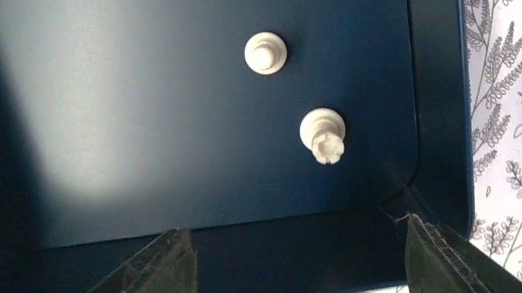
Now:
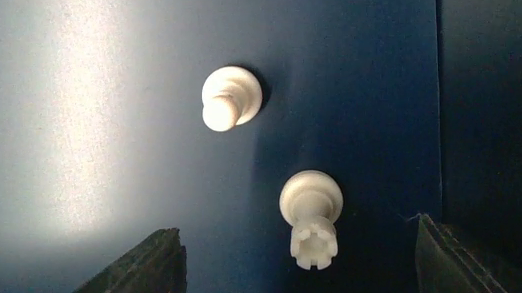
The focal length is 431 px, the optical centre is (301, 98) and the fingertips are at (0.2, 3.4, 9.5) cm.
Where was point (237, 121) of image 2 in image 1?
[273, 66]
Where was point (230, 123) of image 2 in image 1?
[269, 65]
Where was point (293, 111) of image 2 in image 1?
[308, 65]
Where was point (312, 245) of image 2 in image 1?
[326, 153]
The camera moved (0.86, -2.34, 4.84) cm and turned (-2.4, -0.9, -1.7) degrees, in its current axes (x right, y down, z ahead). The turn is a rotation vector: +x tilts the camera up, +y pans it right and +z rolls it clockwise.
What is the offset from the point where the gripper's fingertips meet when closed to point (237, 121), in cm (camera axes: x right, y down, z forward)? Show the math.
Match in image 1: (273, 66)
Lens distortion: small
Without the rotation = (273, 66) rotated by (2.4, 0.9, 1.7) degrees = (281, 47)
Disparity in y = 47 − 121 = -74 px
Pixels from centre = 47 − 98 = -51 px
Depth = (focal length × move down − pixels from centre × move ahead) / disparity = (431 × (-2.34) − (-51) × 4.84) / (-74) = (-1008.54 − (-246.84)) / (-74) = -761.7 / (-74) = 10.3 cm
Right of the camera = (x − centre x) × depth / focal length = (237 − 301) × 10.3 / 431 = -1.5 cm
Down from the camera = (y − centre y) × depth / focal length = (121 − 98) × 10.3 / 431 = 0.5 cm
Offset = (right, down, depth) − fingertips = (-1.5, 0.5, 10.3) − (0.2, 3.4, 9.5) = (-1.7, -2.9, 0.8) cm
If I closed now, would that point be between the fingertips? no
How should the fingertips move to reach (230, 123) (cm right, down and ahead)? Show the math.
Match in image 1: (269, 65)
Lens distortion: small
Without the rotation = (269, 65) rotated by (2.4, 0.9, 1.7) degrees = (277, 46)
Disparity in y = 46 − 123 = -77 px
Pixels from centre = 46 − 98 = -52 px
Depth = (focal length × move down − pixels from centre × move ahead) / disparity = (431 × (-2.34) − (-52) × 4.84) / (-77) = (-1008.54 − (-251.68)) / (-77) = -756.86 / (-77) = 9.8 cm
Right of the camera = (x − centre x) × depth / focal length = (230 − 301) × 9.8 / 431 = -1.6 cm
Down from the camera = (y − centre y) × depth / focal length = (123 − 98) × 9.8 / 431 = 0.6 cm
Offset = (right, down, depth) − fingertips = (-1.6, 0.6, 9.8) − (0.2, 3.4, 9.5) = (-1.8, -2.8, 0.3) cm
If I closed now, would that point be between the fingertips? no
